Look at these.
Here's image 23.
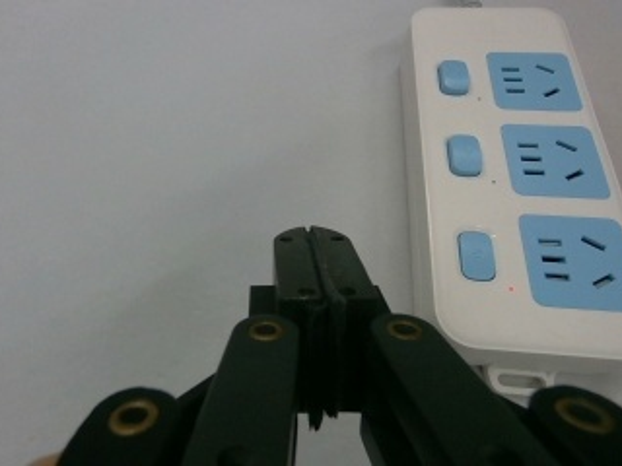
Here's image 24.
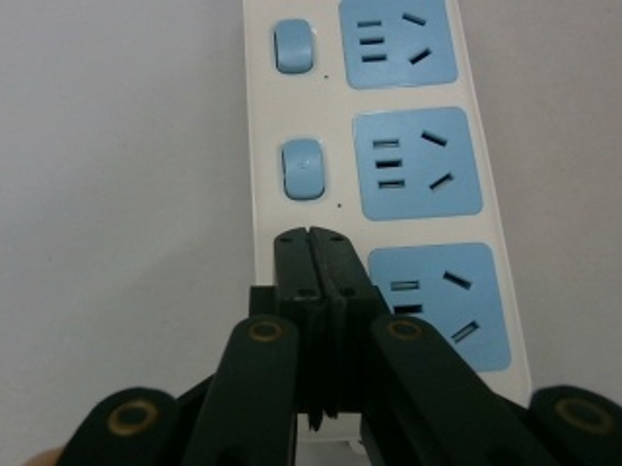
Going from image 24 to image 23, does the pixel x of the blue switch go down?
no
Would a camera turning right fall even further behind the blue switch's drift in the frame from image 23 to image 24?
yes
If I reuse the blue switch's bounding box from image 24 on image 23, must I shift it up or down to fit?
down
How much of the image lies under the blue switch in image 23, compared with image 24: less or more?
less
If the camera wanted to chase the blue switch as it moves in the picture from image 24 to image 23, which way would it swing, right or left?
right
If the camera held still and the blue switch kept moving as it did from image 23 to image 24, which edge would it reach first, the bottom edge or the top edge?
the top edge
